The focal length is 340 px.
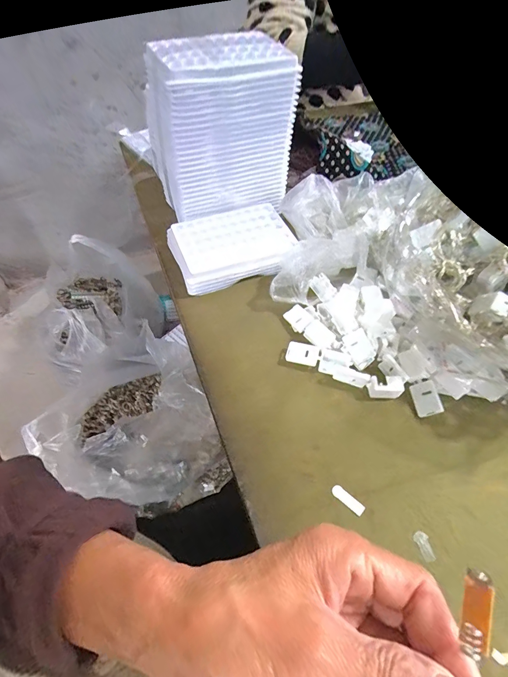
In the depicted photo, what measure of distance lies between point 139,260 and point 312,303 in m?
1.185

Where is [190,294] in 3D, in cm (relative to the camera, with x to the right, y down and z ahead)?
(-6.5, -4.5, 34.6)

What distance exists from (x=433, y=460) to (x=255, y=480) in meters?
0.136

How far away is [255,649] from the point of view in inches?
5.01

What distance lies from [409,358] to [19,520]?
0.991ft

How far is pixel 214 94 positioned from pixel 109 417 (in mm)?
731

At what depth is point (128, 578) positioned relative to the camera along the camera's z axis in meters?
0.165

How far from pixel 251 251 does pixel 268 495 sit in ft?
0.768

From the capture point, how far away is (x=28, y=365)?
1140 millimetres

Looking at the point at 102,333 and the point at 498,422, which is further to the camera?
the point at 102,333

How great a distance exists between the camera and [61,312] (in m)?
0.803

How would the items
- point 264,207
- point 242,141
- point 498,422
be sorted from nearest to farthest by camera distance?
point 498,422 → point 242,141 → point 264,207

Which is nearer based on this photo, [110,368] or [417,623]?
[417,623]

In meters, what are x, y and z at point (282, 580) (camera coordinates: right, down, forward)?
(0.012, 0.104, 0.146)

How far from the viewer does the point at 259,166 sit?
368 mm

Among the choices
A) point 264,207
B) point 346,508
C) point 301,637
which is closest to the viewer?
point 301,637

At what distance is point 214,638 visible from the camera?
0.132 meters

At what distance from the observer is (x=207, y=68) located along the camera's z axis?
0.278m

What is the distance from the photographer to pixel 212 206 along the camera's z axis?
0.377 m

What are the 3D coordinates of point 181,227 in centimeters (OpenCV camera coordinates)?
(-8.0, -12.2, 37.1)

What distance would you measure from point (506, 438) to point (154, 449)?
2.081ft

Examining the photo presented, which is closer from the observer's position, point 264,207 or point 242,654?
point 242,654

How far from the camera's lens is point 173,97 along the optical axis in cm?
27.9
